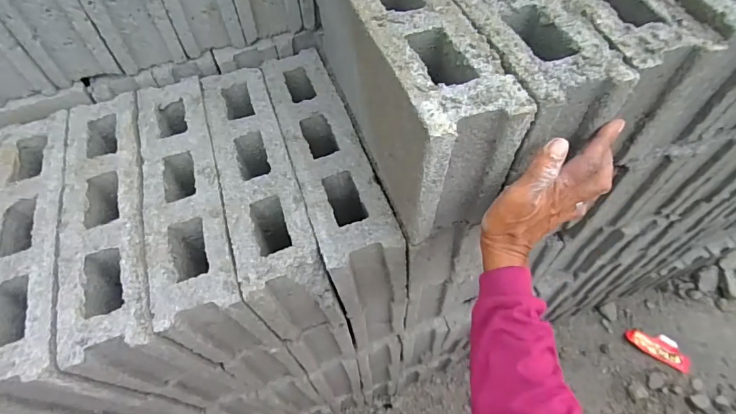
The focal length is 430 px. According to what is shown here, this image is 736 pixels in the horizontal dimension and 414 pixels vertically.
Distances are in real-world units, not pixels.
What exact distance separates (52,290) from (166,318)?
0.461 ft

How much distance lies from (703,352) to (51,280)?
5.851 feet

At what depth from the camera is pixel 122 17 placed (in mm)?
604

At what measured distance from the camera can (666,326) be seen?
4.808 feet

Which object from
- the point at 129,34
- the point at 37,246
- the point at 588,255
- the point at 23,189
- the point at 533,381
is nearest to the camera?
the point at 533,381

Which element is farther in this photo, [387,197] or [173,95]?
[173,95]

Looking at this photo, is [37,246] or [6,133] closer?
[37,246]

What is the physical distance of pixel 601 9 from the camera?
0.413 m

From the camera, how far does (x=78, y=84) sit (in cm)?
65.5

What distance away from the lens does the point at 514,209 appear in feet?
1.316

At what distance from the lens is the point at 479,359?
0.392m

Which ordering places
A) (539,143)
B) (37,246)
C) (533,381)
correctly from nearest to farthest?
1. (533,381)
2. (539,143)
3. (37,246)

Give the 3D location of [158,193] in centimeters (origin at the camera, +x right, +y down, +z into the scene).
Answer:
(-27.4, -1.7, 56.2)

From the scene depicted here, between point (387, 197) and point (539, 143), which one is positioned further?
point (387, 197)

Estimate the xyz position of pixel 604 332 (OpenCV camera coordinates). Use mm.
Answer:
(798, 425, 1448)

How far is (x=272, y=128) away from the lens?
61.4 cm

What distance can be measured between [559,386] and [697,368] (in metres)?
1.421

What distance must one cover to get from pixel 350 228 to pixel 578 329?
1.253 meters

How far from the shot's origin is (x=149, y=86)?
0.673 metres

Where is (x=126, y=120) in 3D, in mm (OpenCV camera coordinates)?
(-356, -128, 632)

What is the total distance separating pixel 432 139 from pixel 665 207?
58.9 centimetres

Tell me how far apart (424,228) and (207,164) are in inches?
12.20

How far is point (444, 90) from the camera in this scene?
0.360 m
